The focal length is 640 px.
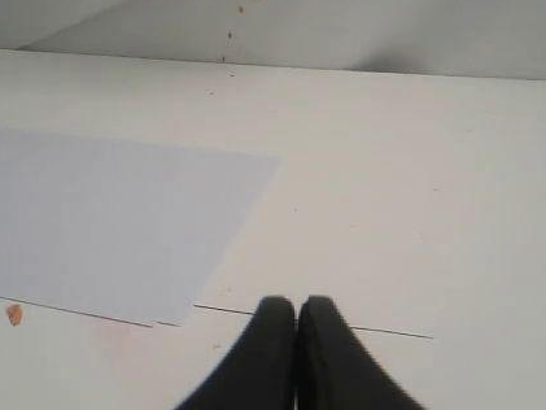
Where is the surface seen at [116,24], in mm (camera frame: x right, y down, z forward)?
(-186, -214, 762)

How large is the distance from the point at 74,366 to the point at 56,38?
55.0 cm

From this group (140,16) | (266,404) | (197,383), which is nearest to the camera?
(266,404)

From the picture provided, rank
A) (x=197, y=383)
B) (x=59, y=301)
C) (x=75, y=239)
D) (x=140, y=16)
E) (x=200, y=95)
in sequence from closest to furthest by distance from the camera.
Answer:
(x=197, y=383) < (x=59, y=301) < (x=75, y=239) < (x=200, y=95) < (x=140, y=16)

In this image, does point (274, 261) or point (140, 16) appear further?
point (140, 16)

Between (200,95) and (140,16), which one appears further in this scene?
(140,16)

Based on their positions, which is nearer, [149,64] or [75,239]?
[75,239]

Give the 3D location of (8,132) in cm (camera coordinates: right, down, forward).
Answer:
(-25.2, -6.9, 61.9)

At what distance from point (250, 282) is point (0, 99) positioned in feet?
1.385

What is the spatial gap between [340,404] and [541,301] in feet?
1.142

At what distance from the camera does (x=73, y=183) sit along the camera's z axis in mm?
533

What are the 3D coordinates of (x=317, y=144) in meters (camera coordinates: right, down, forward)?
(0.040, -0.054, 0.572)

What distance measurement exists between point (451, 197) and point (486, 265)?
83 mm

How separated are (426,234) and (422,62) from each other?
303 mm

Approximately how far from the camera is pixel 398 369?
1.143 feet

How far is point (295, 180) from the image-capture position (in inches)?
20.46

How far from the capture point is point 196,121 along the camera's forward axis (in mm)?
625

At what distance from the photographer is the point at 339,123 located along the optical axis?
605 mm

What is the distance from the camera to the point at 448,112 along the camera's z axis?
615 mm

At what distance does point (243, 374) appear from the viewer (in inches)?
3.40

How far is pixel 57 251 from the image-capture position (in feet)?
1.495

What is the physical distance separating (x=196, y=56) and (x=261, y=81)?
4.04 inches

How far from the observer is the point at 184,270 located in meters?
0.429
